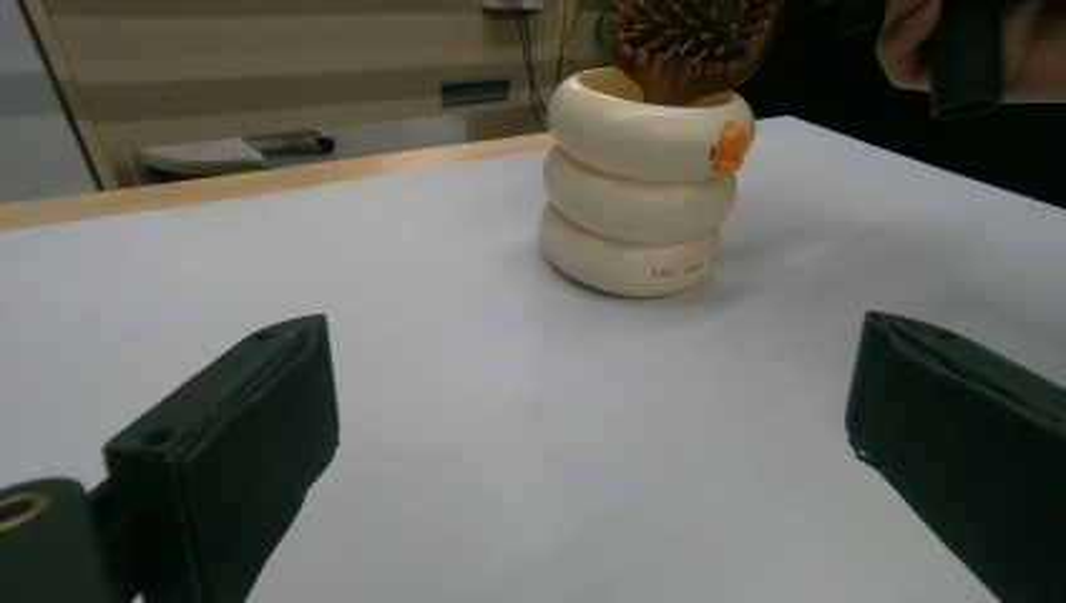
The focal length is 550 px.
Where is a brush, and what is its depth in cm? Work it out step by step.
Location: (685, 43)
Opposite edges: (614, 52), (765, 52)
Size in the image = 765 − 614 = 151 px
Physical size ≈ 7.4 cm
Depth = focal length × physical size / size in the image = 550 × 7.4 / 151 = 27.0 cm
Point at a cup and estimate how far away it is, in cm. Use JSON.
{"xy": [642, 189], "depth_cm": 25.6}
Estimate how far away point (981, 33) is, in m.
0.254
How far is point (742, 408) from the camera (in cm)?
23.0
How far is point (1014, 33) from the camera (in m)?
0.259
